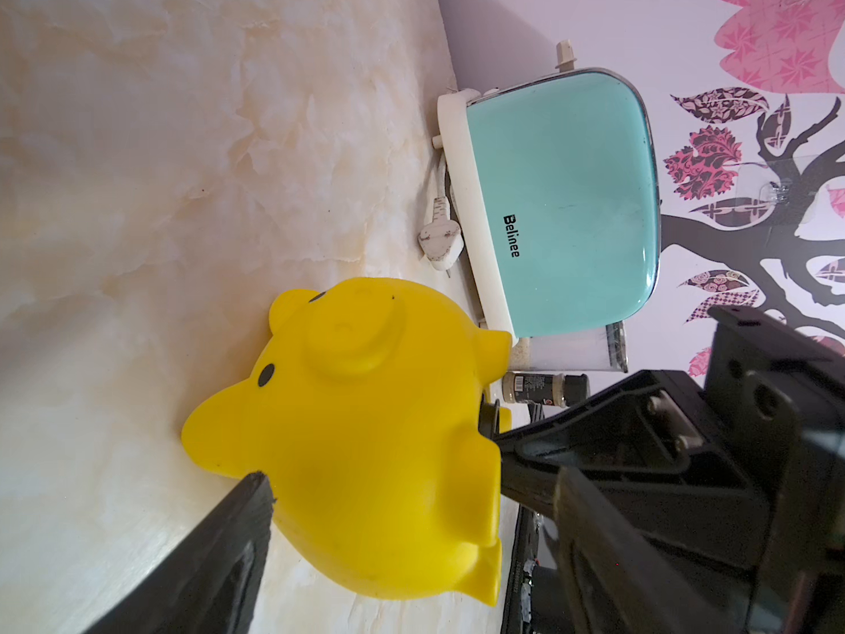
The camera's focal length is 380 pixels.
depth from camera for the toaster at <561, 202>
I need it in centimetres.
around 38.3 centimetres
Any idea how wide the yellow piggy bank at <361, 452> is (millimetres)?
around 112 millimetres
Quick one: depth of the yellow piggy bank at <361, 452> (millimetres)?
around 118 millimetres
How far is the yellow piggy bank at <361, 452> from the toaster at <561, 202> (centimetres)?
around 33.5 centimetres
